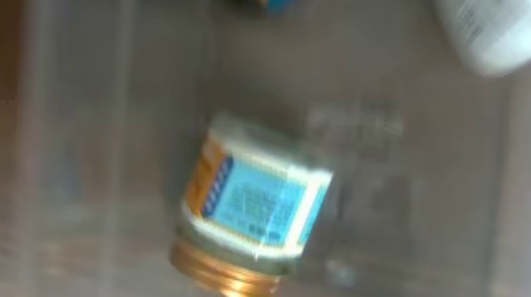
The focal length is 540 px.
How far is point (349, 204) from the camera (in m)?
0.20
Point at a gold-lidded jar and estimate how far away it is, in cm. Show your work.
Location: (252, 201)
Endpoints: (187, 190), (307, 236)
Apparent span = sqrt((307 - 187)^2 + (236 - 190)^2) = 129 px
Real span: about 4.1 cm
Depth = focal length * real span / apparent span = 540 * 4.1 / 129 = 17.2 cm
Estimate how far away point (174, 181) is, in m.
0.21
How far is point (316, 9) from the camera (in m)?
0.20
